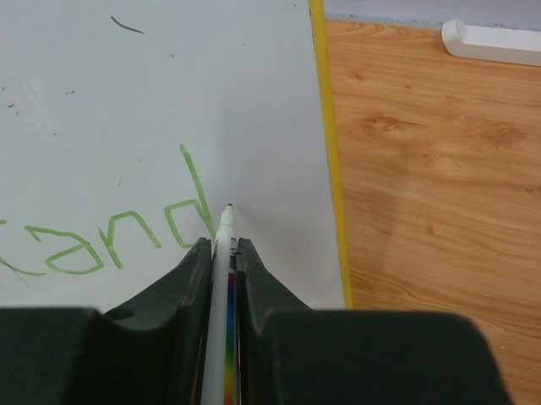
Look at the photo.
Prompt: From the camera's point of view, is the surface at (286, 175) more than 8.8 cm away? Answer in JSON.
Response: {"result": true}

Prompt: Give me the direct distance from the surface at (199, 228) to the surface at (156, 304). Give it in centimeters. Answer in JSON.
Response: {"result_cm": 13.2}

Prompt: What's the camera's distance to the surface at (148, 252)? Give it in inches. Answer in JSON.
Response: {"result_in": 8.4}

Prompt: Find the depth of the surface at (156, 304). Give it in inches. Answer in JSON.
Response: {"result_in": 3.1}

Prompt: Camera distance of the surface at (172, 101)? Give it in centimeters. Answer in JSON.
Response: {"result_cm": 17.0}

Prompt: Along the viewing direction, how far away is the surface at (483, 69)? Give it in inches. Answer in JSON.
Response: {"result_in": 16.4}

